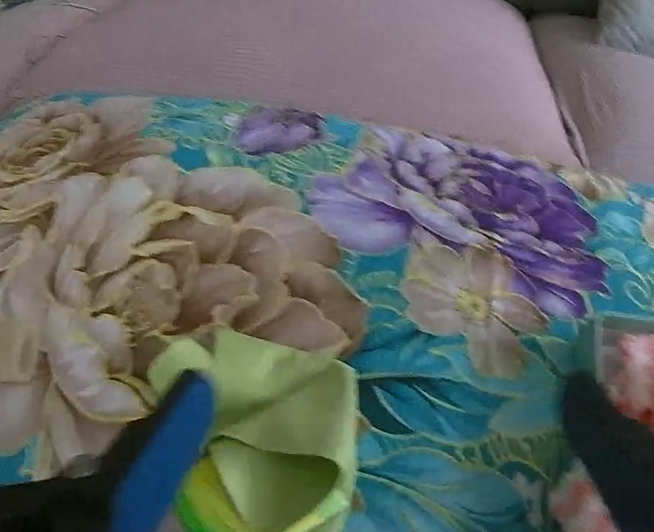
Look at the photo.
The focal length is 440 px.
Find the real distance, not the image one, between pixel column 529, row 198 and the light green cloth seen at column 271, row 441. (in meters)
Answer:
~0.250 m.
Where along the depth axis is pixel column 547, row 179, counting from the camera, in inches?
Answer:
~12.3 in.
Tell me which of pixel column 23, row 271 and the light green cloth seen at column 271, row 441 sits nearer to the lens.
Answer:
The light green cloth seen at column 271, row 441.
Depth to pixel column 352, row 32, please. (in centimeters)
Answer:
~47.3 cm.
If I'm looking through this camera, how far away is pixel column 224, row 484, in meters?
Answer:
~0.156 m.
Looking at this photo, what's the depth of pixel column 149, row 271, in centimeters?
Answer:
~25.4 cm.
